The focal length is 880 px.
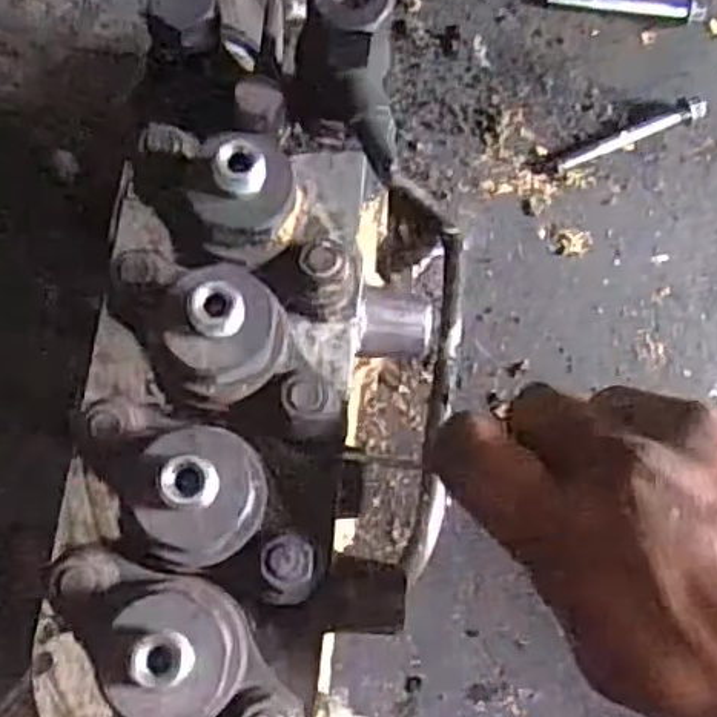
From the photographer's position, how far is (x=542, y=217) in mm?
505

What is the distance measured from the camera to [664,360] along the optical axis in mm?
496

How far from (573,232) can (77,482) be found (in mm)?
340

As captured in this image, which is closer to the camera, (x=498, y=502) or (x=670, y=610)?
(x=670, y=610)

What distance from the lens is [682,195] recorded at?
1.655 feet

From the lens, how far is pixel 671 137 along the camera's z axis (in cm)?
50.7

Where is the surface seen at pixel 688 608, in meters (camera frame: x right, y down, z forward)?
(0.074, 0.056, 0.198)

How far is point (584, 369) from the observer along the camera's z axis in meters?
0.494

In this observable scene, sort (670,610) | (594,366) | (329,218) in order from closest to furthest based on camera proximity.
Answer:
(670,610), (329,218), (594,366)

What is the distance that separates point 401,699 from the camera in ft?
1.552

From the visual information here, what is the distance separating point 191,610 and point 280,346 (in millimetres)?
75

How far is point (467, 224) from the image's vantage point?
503mm

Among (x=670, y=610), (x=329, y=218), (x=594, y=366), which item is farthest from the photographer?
(x=594, y=366)

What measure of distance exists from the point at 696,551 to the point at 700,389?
0.321 metres

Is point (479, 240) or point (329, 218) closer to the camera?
point (329, 218)

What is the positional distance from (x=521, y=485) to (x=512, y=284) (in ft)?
0.949

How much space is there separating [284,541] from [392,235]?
29.8cm

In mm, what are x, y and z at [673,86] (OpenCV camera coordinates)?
(184, -159, 512)

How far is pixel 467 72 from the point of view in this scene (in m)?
0.511

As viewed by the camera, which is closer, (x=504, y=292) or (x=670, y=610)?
(x=670, y=610)

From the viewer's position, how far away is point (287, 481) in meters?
0.251

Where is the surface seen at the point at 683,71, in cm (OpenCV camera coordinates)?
(19.1, -16.9, 51.4)

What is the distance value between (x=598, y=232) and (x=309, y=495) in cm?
31.3
